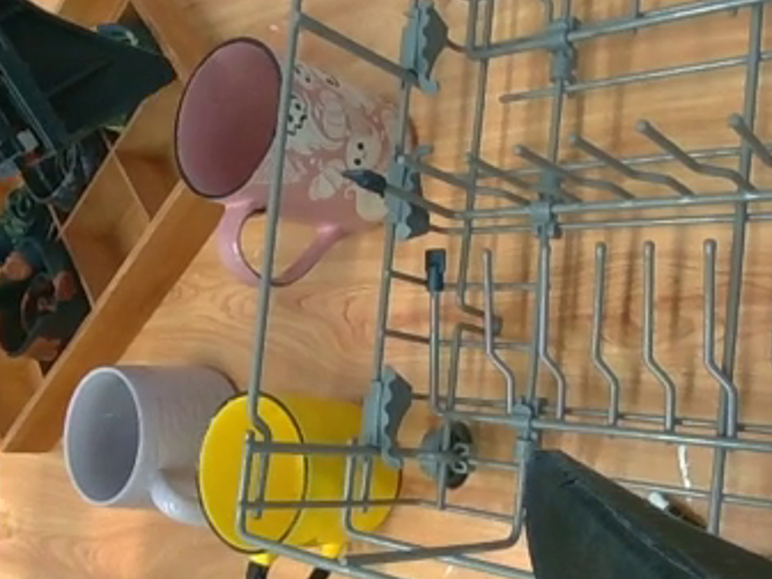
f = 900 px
Rotate this image 180 degrees: would the yellow cup at 304,419 then appear lower than the pink cup at 338,125? Answer in JSON. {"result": "no"}
Compared with the yellow cup at 304,419, does the pink cup at 338,125 have more room between it and the photo's bottom edge? Answer in JSON. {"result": "yes"}
